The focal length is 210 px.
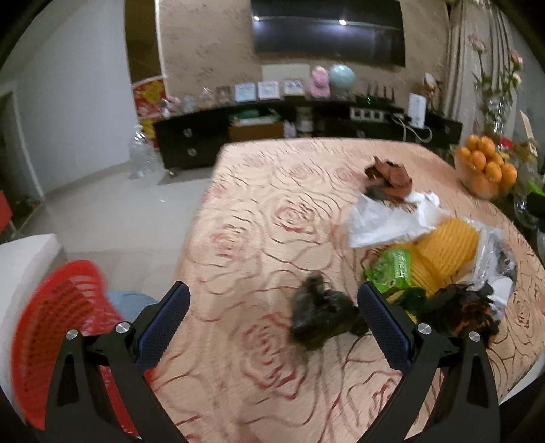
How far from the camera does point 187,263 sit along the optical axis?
237 millimetres

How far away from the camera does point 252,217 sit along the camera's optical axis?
300 mm

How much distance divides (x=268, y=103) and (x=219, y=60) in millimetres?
673

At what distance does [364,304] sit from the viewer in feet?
0.326

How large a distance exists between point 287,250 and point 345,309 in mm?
119

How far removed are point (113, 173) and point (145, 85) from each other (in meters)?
0.989

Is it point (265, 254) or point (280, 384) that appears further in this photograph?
point (265, 254)

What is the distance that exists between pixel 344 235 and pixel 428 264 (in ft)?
0.375

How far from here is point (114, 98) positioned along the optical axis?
49.06 inches

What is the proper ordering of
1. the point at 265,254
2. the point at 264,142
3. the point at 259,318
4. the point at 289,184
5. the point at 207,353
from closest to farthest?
the point at 207,353
the point at 259,318
the point at 265,254
the point at 289,184
the point at 264,142

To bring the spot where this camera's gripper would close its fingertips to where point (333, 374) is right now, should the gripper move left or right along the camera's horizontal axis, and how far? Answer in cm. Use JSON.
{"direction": "right", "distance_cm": 5.0}

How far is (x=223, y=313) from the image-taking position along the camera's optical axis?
0.613ft

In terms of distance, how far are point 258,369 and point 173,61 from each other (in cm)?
193.3

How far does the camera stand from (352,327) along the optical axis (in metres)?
0.158

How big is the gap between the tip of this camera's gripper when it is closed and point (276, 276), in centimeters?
9.1

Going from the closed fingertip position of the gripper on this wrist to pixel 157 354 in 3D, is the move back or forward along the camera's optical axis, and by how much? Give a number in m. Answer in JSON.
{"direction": "back", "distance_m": 0.064}

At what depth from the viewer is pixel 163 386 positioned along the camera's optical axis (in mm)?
125

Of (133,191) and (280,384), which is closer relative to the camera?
(280,384)

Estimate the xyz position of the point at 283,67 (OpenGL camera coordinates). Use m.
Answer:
(0.083, 1.212, -1.275)

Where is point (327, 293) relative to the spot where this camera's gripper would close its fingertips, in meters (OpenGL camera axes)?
(0.040, -0.014, -0.016)

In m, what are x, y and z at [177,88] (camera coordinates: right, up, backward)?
(-0.777, 1.134, -1.320)

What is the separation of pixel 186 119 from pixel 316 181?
1.146 metres

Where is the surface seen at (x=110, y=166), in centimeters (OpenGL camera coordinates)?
(-173.6, 64.2, -169.0)

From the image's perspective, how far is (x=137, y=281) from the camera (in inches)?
27.70

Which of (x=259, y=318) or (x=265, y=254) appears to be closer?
(x=259, y=318)

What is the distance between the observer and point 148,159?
1490mm

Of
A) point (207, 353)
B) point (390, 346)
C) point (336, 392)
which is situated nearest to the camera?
point (390, 346)
